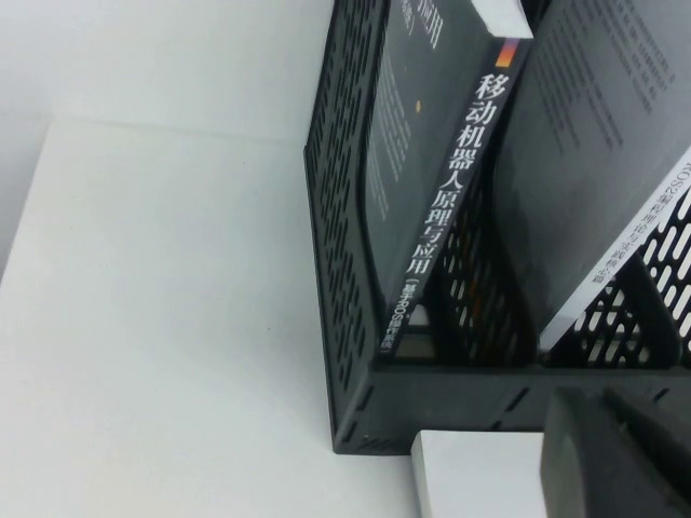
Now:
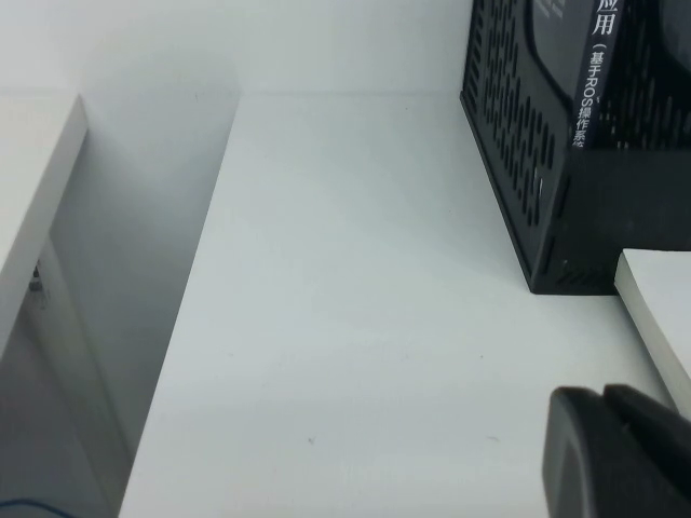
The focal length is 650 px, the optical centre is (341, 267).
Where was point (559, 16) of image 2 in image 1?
[383, 212]
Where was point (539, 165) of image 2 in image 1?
[352, 337]
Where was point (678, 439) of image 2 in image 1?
on the gripper
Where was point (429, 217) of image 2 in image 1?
[245, 337]
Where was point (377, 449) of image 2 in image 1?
out of view
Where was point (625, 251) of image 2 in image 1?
[422, 433]
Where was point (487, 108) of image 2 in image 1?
[322, 203]
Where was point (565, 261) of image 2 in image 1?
[366, 433]
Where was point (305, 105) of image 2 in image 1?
[126, 147]
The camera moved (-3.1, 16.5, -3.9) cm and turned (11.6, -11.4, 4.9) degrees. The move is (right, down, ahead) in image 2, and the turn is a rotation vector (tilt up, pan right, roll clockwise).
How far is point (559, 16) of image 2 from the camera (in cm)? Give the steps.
Same point in image 1: (383, 212)
Lens distortion: small
Without the rotation = (383, 212) rotated by (-11.6, 11.4, -4.9) degrees = (518, 335)
Disparity in y = 335 - 16 = 319 px
Pixels from centre = 335 - 267 = 68 px
Depth = (focal length * move down - pixels from centre * move ahead) / disparity = (650 * 16.5 - 68 * (-3.9)) / 319 = (10725 - (-265.2)) / 319 = 10990.2 / 319 = 34.5 cm
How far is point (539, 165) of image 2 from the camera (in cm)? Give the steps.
Same point in image 1: (352, 337)
Lens distortion: small
Without the rotation = (352, 337) rotated by (-11.6, 11.4, -4.9) degrees = (500, 472)
Disparity in y = 472 - 165 = 307 px
Pixels from centre = 472 - 267 = 205 px
Depth = (focal length * move down - pixels from centre * move ahead) / disparity = (650 * 16.5 - 205 * (-3.9)) / 307 = (10725 - (-799.5)) / 307 = 11524.5 / 307 = 37.5 cm
